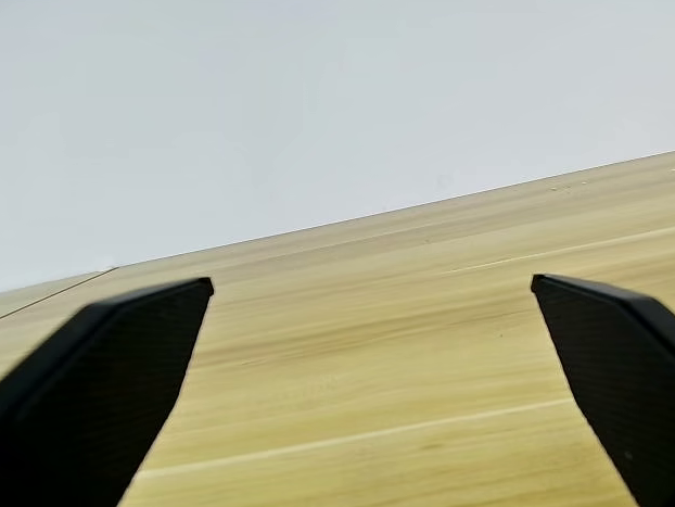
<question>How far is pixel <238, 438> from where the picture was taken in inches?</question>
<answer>7 in</answer>
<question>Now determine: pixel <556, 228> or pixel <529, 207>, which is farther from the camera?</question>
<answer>Pixel <529, 207></answer>
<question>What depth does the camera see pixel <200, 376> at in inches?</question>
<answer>10 in</answer>
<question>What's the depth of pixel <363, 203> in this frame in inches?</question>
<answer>25 in</answer>
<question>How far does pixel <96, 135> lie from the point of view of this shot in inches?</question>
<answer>24 in</answer>
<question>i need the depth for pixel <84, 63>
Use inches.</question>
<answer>22 in</answer>
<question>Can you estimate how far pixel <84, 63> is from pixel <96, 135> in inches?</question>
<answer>4 in</answer>
